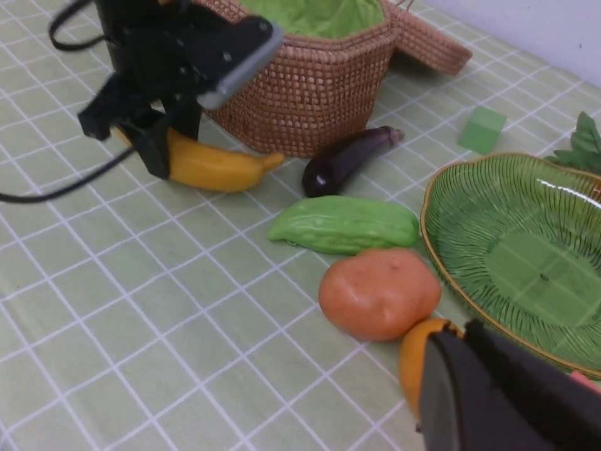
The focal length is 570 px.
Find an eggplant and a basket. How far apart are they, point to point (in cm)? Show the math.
Eggplant: pixel (330, 170), depth ≈ 52.1 cm
Basket: pixel (302, 105), depth ≈ 53.0 cm
Offset in the image plane ≈ 6.6 cm
Depth offset = 53.0 - 52.1 = 0.9 cm
Total distance = √(offset in the image plane² + depth offset²) = √(6.6² + 0.9²) = 6.7 cm
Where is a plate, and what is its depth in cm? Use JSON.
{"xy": [524, 223], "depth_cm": 55.3}
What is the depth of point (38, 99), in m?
0.600
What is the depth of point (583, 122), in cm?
58.6
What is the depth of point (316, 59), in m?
0.496
